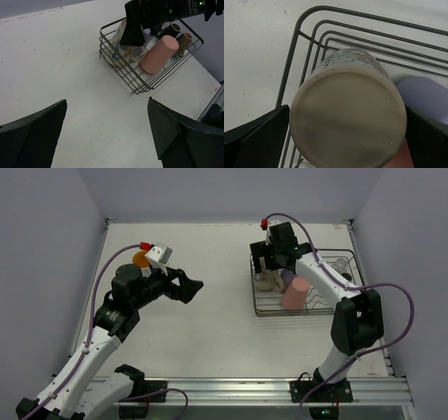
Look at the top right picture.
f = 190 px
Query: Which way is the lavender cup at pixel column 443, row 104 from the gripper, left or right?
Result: right
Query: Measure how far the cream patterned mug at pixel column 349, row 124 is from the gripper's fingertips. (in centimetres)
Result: roughly 3.1 cm
